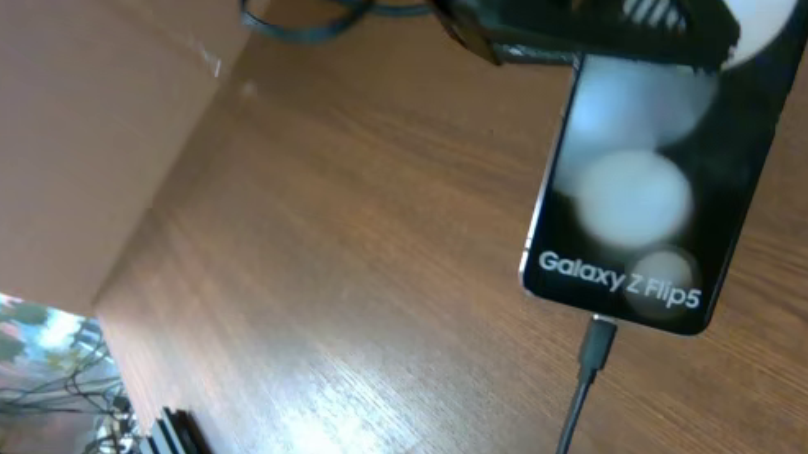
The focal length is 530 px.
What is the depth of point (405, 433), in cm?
35.5
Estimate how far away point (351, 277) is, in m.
0.443
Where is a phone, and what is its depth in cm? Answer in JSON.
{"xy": [669, 127], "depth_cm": 18.8}
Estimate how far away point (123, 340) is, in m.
0.660
